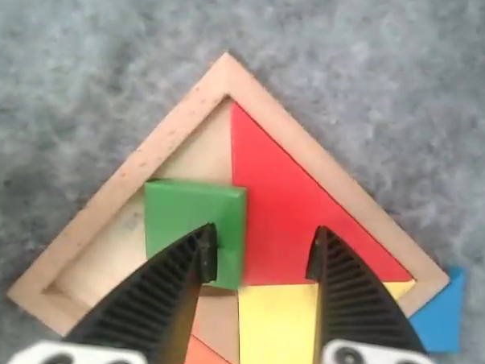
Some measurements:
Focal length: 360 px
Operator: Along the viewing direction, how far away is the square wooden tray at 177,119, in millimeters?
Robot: The depth is 126 mm.
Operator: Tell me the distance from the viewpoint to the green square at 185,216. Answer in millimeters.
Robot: Roughly 131 mm.
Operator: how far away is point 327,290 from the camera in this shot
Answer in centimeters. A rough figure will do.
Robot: 10 cm or so.
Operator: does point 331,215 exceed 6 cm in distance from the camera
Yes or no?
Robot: yes
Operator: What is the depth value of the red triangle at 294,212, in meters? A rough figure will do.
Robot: 0.13 m or so.
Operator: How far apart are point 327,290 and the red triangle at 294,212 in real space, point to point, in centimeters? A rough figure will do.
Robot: The distance is about 4 cm.
